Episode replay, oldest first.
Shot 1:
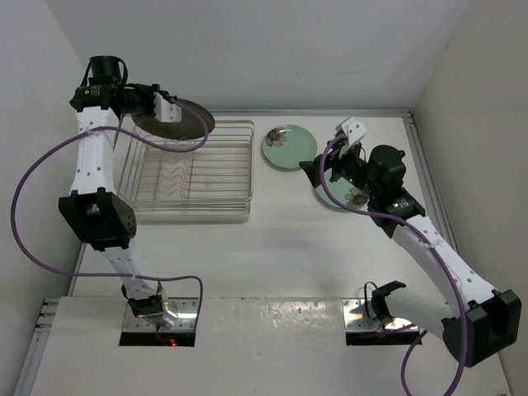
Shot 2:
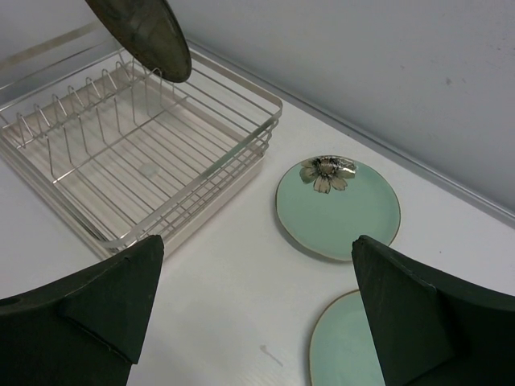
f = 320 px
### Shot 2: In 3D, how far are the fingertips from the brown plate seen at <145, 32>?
~42.1 centimetres

